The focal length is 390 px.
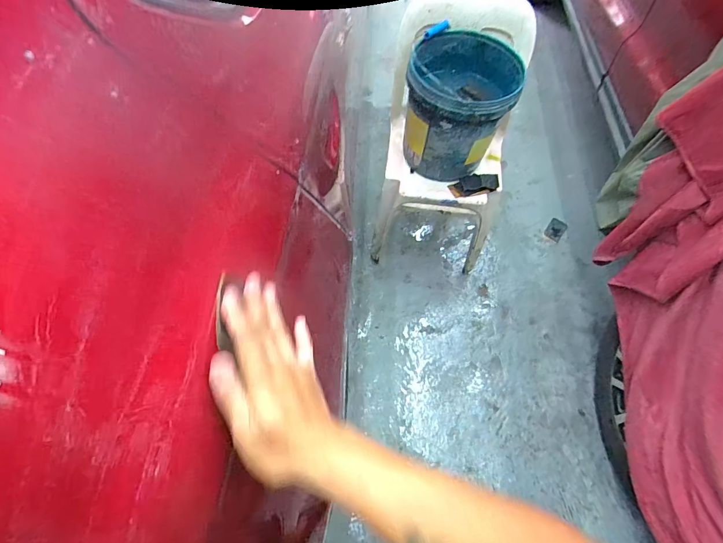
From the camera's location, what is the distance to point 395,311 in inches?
57.97

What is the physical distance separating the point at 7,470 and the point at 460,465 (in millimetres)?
1244

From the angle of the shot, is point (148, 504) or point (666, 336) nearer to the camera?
point (148, 504)

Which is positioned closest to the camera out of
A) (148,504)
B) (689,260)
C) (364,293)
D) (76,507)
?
(76,507)

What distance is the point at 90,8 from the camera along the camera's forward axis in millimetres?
304

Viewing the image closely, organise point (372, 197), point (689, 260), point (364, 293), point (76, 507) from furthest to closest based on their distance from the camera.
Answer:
point (372, 197) > point (364, 293) > point (689, 260) > point (76, 507)

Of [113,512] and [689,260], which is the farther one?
[689,260]

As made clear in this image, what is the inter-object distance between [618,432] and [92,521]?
56.43 inches

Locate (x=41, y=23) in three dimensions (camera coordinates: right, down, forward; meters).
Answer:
(-0.222, -0.171, 0.271)

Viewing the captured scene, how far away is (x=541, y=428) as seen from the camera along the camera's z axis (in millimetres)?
1295

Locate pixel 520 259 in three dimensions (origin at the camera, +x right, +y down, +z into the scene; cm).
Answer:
(66.3, -4.9, 162.8)

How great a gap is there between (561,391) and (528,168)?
115.6 centimetres

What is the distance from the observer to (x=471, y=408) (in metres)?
1.340

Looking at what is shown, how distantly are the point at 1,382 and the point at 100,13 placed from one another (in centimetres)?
28.2

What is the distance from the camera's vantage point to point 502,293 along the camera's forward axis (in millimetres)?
1560

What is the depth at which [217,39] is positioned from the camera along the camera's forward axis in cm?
42.9

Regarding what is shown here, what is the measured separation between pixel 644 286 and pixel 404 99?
940 millimetres

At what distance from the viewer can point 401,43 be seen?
130.5cm

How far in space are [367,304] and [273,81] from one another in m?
1.052

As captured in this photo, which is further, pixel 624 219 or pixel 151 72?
pixel 624 219

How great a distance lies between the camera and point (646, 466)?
3.402ft

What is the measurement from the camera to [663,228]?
1.052m

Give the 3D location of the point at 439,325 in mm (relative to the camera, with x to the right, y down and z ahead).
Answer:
(293, 200, 1465)
